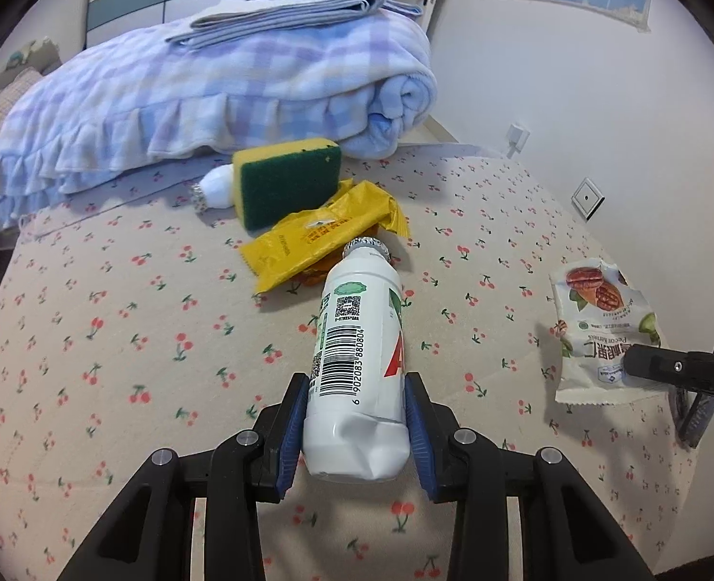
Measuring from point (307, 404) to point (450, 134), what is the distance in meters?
1.513

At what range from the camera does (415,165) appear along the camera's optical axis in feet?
1.177

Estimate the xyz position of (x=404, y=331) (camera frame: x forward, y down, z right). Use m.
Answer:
(0.193, 0.027, 0.032)

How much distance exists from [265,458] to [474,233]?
0.930 feet

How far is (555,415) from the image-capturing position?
16.7 centimetres

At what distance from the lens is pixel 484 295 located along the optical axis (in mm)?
231

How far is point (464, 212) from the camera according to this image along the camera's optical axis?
0.308 m

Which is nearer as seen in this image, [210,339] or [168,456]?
[168,456]

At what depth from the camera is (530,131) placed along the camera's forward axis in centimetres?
78.7

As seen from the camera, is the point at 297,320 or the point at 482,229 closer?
the point at 297,320

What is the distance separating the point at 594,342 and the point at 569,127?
2.849 feet

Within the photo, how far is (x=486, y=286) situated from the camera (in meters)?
0.238

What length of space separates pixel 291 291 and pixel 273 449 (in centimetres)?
13.7

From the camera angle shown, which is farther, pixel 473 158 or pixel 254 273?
pixel 473 158

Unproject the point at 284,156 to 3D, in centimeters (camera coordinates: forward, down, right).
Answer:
(20.2, -10.1, -5.5)

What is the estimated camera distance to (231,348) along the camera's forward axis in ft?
0.534

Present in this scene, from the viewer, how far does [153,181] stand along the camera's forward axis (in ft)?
0.793
